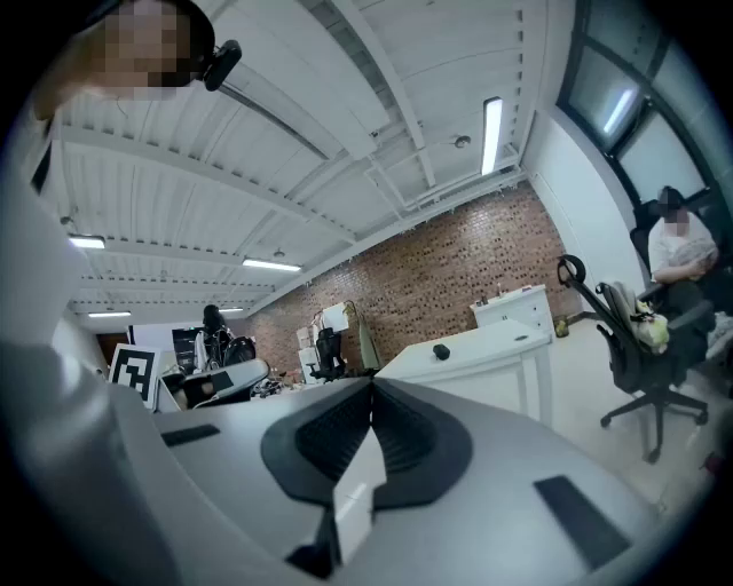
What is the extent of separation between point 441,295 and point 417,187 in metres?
1.780

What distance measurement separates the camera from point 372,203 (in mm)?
2650

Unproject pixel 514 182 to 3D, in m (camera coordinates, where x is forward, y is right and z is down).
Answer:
(1.990, 2.314, -1.779)

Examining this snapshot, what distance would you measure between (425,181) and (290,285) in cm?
387.6

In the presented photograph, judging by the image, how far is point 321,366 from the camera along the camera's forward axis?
2.552 meters

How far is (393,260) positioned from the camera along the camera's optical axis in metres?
3.028

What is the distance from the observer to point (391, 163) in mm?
1905

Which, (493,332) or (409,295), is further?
(409,295)

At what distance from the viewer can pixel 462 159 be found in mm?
1953

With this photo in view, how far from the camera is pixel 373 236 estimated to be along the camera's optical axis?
3.199 m

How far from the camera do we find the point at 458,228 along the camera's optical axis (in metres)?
2.493

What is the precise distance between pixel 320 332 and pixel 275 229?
1.808 meters

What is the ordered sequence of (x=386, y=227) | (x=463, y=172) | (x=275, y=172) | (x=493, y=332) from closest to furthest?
(x=493, y=332)
(x=275, y=172)
(x=463, y=172)
(x=386, y=227)

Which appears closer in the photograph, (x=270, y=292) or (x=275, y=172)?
(x=275, y=172)

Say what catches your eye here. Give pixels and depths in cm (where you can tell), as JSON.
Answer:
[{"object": "table", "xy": [493, 349], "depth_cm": 61.1}, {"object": "case", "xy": [441, 354]}]

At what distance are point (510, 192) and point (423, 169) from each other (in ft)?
4.809

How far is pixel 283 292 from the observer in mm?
4506

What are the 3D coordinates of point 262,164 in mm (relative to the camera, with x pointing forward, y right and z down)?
(1402, -1108, -1364)
